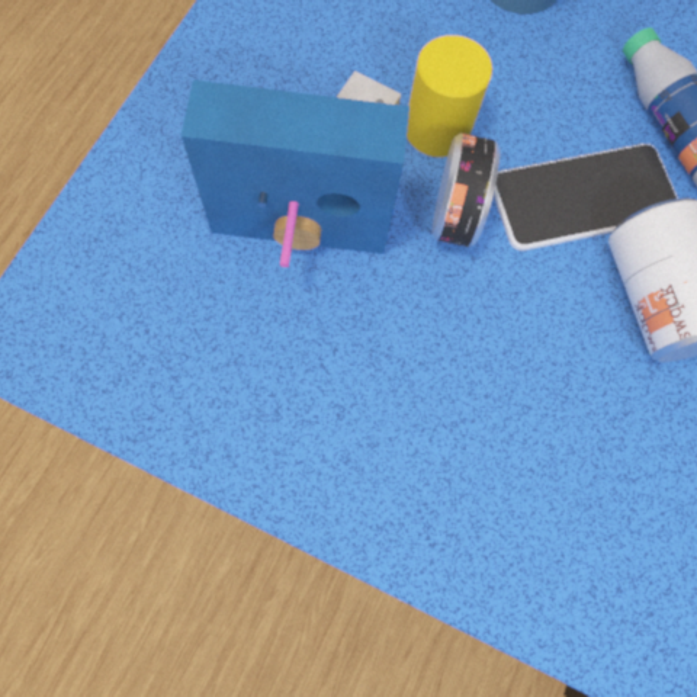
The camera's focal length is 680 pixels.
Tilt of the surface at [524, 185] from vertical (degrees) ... 90 degrees
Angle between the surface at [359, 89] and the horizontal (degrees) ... 0 degrees
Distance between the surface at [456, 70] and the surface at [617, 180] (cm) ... 18 cm
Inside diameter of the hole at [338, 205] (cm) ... 3 cm
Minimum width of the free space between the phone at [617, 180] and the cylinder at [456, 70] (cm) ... 4 cm
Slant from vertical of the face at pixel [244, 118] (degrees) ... 90 degrees
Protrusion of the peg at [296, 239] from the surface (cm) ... 1 cm
